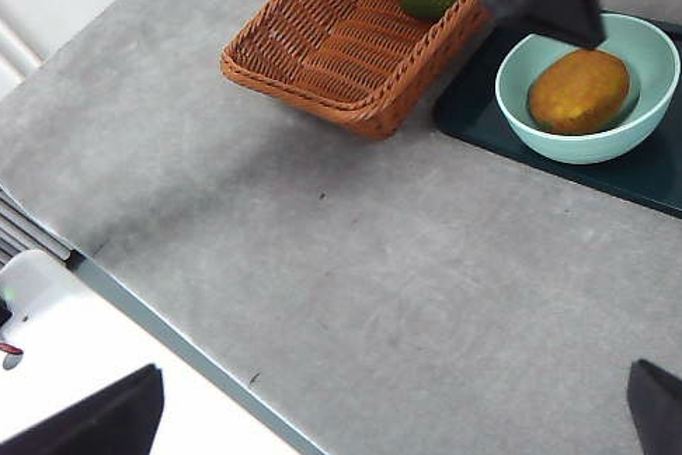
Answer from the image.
In the gripper's own coordinates, how far up or down is the bowl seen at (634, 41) from its approach axis?
a. down 3.3 cm
b. up 3.3 cm
b

Which way should the end effector shift to line up with the bowl, left or right?
a. left
b. right
b

remaining TCP advance to the bowl?
a. 16.9 cm
b. 36.7 cm
c. 7.8 cm
b

